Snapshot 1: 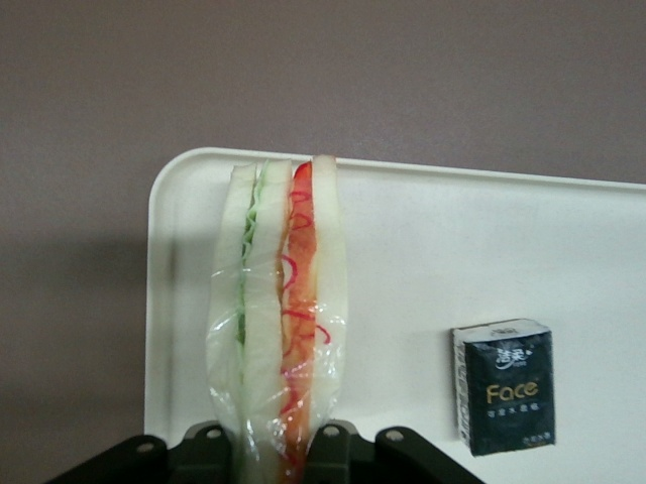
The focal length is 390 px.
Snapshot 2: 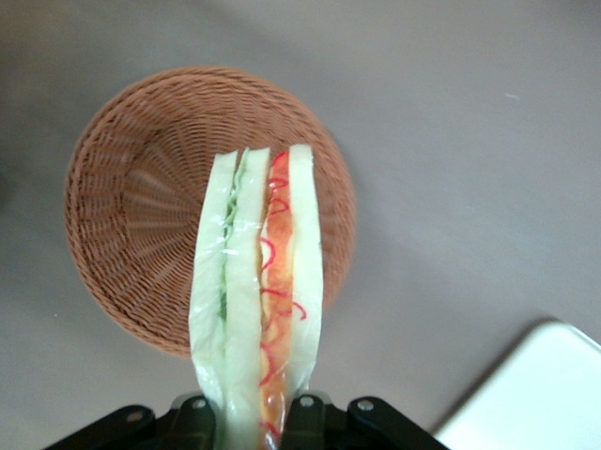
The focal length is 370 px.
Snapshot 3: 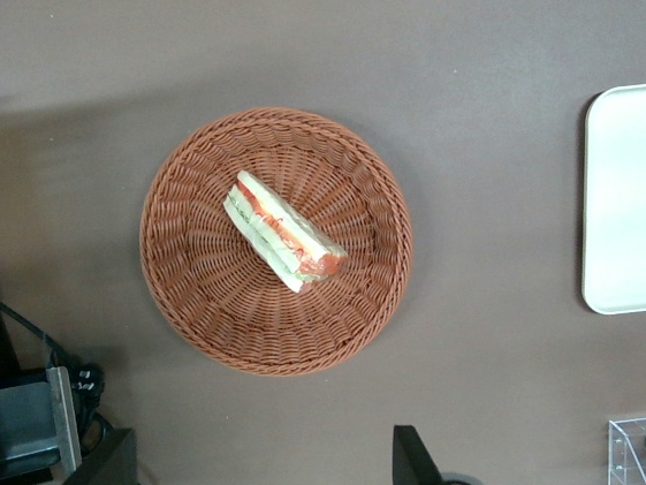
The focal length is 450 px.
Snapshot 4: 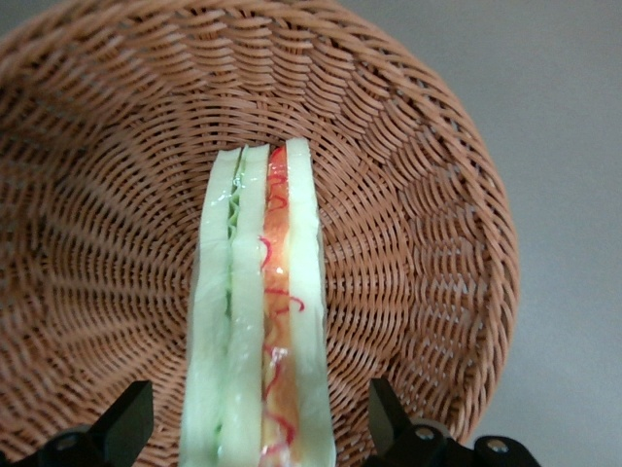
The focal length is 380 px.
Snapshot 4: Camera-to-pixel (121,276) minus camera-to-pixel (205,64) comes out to 3.1 cm.
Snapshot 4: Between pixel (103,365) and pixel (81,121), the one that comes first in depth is pixel (81,121).
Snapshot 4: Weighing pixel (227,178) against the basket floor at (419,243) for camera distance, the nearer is pixel (227,178).
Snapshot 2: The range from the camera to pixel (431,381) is 42.6 cm.
